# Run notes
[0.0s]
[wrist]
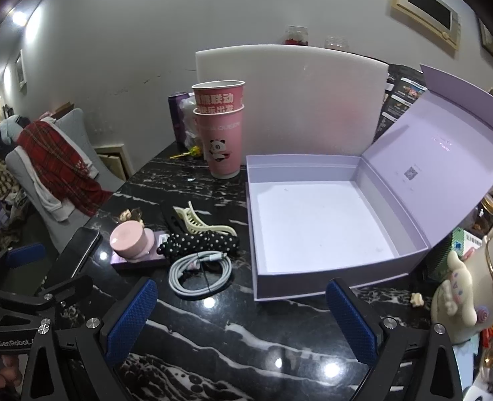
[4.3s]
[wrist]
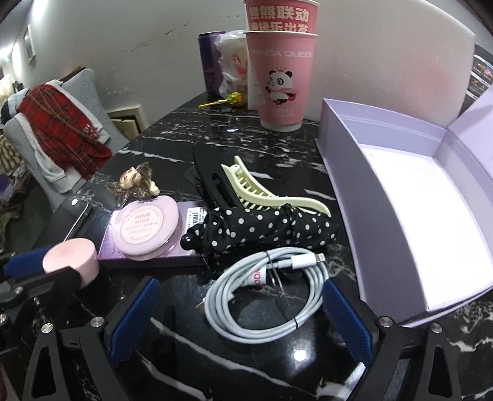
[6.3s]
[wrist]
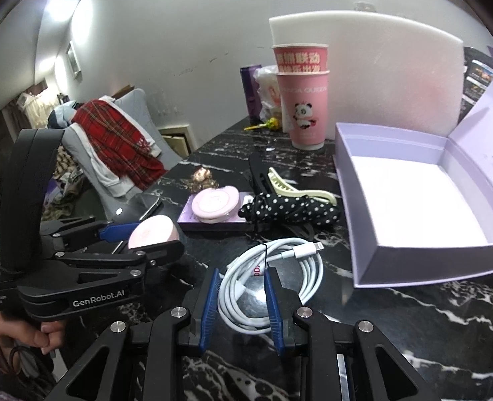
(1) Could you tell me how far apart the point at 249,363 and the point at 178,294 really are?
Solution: around 0.093 metres
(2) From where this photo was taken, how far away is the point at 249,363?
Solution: around 0.116 metres
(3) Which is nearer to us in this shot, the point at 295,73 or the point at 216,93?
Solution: the point at 295,73
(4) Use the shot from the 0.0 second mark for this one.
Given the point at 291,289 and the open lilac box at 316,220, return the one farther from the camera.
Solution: the open lilac box at 316,220
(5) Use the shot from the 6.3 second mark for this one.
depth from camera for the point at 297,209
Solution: around 0.192 metres
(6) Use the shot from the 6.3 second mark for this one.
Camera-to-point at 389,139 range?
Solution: around 0.253 metres
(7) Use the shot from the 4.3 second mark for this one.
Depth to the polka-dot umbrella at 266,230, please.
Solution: around 0.117 metres
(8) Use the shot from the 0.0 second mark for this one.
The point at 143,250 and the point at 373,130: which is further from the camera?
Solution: the point at 373,130
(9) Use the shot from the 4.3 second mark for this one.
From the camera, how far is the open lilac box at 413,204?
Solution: around 0.159 metres
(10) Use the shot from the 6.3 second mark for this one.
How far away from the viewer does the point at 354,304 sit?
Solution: around 0.135 metres
